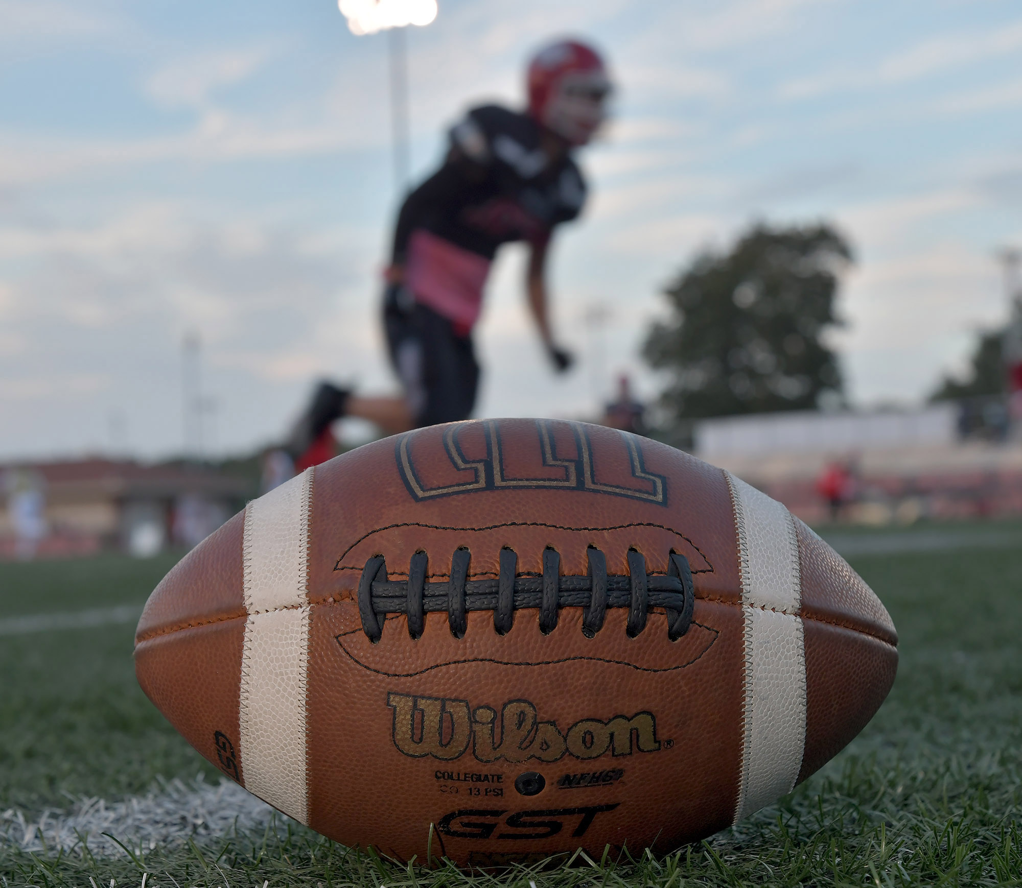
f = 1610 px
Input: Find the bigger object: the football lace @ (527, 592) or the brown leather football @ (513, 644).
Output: brown leather football
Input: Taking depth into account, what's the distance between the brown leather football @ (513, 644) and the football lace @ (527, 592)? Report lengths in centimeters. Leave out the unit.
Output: 1.9
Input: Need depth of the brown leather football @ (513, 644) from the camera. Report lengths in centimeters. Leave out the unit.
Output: 55.6
